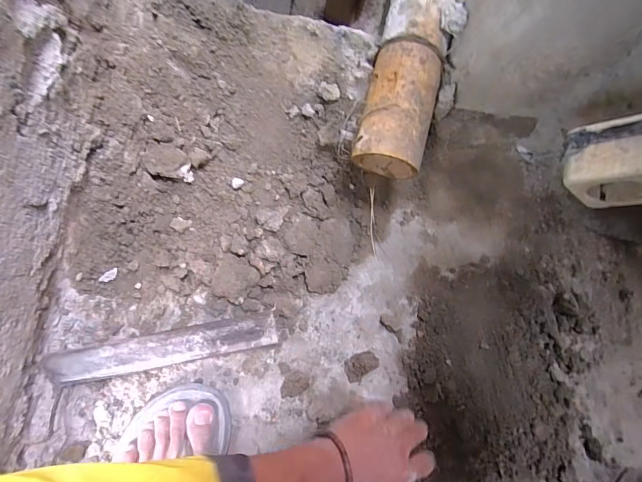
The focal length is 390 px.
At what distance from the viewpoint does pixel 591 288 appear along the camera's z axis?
54.0 cm

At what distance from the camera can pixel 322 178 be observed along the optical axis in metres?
0.51

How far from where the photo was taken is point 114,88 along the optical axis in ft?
1.41

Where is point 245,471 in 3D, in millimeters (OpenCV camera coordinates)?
(-57, 174, 297)

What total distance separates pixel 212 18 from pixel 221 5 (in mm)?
19

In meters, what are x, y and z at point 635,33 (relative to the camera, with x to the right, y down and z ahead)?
(0.266, -0.175, 0.334)

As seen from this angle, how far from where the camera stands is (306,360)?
19.33 inches

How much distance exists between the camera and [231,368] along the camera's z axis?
479 mm

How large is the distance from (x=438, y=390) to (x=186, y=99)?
470 mm

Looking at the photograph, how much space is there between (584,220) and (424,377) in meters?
0.32

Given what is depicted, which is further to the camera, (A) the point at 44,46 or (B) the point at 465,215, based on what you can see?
(B) the point at 465,215

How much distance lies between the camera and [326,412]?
481 millimetres

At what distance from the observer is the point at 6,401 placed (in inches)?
14.78

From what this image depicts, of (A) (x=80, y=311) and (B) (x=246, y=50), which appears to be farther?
(B) (x=246, y=50)

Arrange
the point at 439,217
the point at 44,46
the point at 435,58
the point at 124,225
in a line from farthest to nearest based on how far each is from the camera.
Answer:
the point at 439,217
the point at 124,225
the point at 435,58
the point at 44,46

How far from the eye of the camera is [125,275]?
0.47 metres

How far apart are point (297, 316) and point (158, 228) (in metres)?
0.20

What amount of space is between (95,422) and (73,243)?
20.6 centimetres

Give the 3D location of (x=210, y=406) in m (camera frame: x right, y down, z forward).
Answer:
(-0.126, 0.188, 0.448)

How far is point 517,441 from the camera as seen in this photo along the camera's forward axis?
432mm

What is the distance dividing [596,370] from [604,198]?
35.8cm

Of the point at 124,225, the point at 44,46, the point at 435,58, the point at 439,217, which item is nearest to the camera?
the point at 44,46
